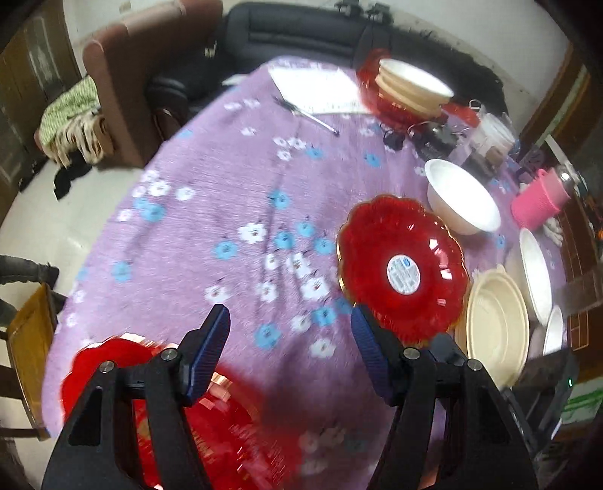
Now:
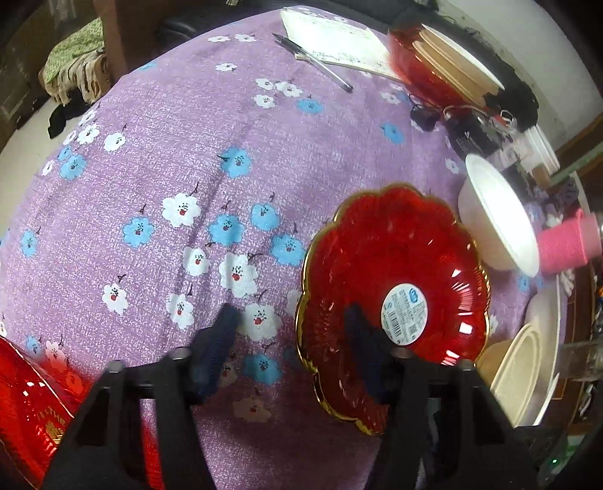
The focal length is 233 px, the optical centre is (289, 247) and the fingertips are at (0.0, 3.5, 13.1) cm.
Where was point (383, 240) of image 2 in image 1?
[379, 230]
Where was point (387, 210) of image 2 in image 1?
[377, 212]
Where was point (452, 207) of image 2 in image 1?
[422, 201]
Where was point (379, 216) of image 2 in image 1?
[373, 216]
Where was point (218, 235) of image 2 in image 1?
[280, 244]
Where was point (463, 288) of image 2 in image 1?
[440, 252]
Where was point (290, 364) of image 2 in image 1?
[340, 309]
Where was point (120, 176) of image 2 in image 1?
[200, 217]
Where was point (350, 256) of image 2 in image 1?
[360, 243]
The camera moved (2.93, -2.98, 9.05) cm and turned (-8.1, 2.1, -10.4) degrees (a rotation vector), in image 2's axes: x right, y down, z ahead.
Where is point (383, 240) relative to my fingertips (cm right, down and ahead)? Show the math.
Same point in image 1: (379, 230)
Lens distortion: small
Corrected for the turn = (379, 230) rotated by (8.1, -2.1, 10.4) degrees = (375, 213)
Shift in y = 213 − 240 = -27 px
Pixels from centre = 213 − 247 = -34 px
Depth = (focal length × move down − pixels from centre × move ahead) ÷ shift = (233 × (-2.98) − (-34) × 9.05) ÷ (-27) = (-694.34 − (-307.7)) ÷ (-27) = -386.64 ÷ (-27) = 14.3 cm
Right of the camera ≈ 6.1 cm
Down from the camera ≈ -0.4 cm
Offset = (right, down, depth) − fingertips = (6.1, -0.4, 14.3) − (0.0, 3.5, 13.1) = (6.1, -3.9, 1.2) cm
Between the fingers? no
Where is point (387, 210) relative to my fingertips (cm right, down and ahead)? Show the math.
Same point in image 1: (377, 212)
Lens distortion: too large to triangulate
Depth ≈ 13.5 cm
Right of the camera ≈ 6.1 cm
Down from the camera ≈ -2.3 cm
Offset = (right, down, depth) − fingertips = (6.1, -2.3, 13.5) − (0.0, 3.5, 13.1) = (6.1, -5.8, 0.4) cm
Between the fingers? no
